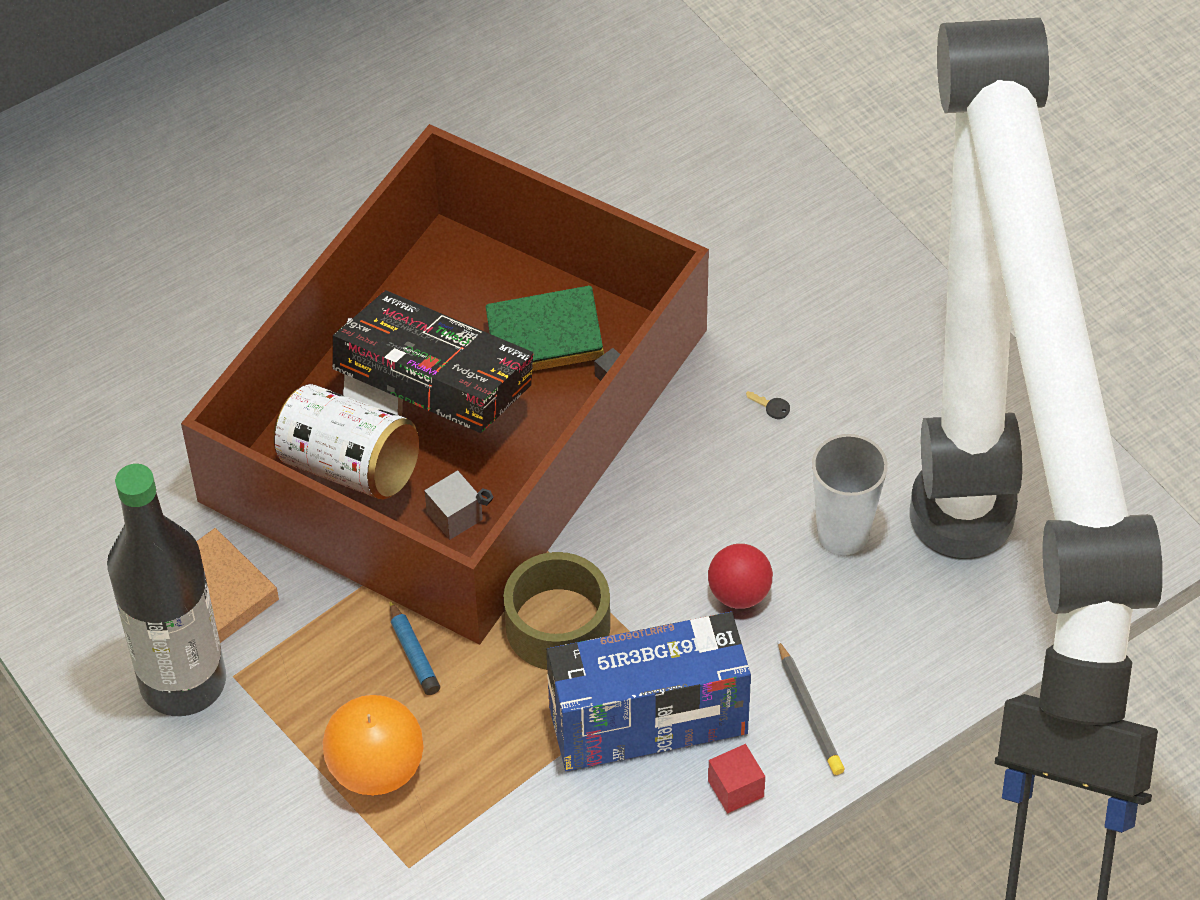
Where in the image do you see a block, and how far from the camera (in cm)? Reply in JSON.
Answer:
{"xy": [453, 505], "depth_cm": 266.2}

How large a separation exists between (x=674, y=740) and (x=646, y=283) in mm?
474

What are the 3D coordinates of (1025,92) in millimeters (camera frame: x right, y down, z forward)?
(332, -279, 2354)

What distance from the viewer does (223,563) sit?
265.1 centimetres

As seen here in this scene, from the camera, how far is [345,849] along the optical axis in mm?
2509

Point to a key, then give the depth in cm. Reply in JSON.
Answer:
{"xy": [771, 405], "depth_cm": 276.5}

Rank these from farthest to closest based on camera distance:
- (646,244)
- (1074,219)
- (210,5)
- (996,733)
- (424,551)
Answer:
(1074,219), (996,733), (210,5), (646,244), (424,551)

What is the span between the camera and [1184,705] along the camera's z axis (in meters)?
3.439

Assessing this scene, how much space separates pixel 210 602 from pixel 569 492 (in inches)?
13.60

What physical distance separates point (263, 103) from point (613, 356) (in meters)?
0.485

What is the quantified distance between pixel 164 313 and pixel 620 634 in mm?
609

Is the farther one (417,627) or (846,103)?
(846,103)

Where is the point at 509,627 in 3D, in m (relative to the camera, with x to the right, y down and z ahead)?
(-0.078, 0.153, 2.598)

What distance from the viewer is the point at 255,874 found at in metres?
2.497

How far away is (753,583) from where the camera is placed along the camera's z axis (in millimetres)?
2602

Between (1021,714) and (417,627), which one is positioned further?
(417,627)

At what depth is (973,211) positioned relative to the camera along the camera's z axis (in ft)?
7.995

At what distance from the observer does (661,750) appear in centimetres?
255.7

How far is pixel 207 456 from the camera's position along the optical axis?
8.650ft
